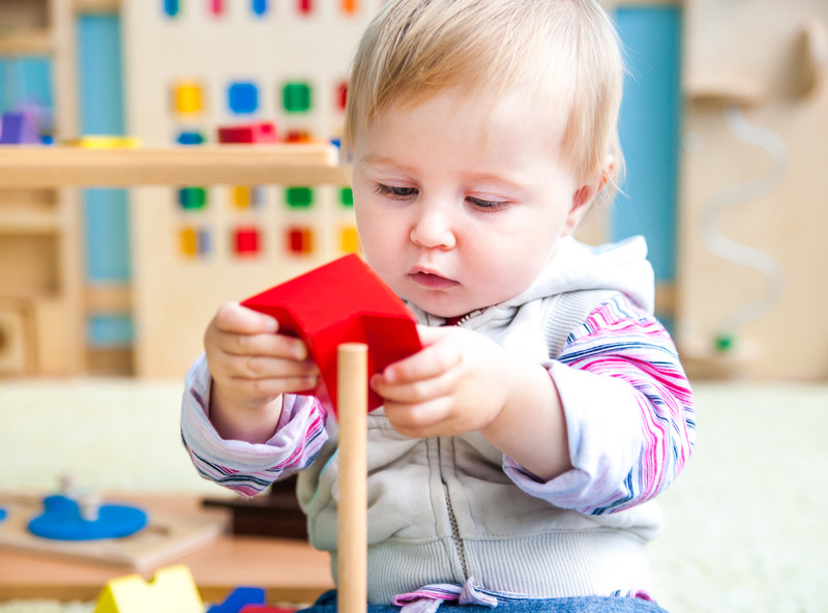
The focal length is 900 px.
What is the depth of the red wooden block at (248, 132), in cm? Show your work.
Opposite edges: (217, 134), (277, 132)
Physical size ≈ 6.7 cm
Size in the image = √((277 − 217)² + (134 − 132)²) = 60 px
Depth = focal length × physical size ÷ size in the image = 900 × 6.7 ÷ 60 = 100.5 cm
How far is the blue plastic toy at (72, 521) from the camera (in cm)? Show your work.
Opposite edges: (37, 515), (144, 527)
Physical size ≈ 13.2 cm
Size in the image = √((144 − 37)² + (527 − 515)²) = 108 px
Depth = focal length × physical size ÷ size in the image = 900 × 13.2 ÷ 108 = 110.0 cm
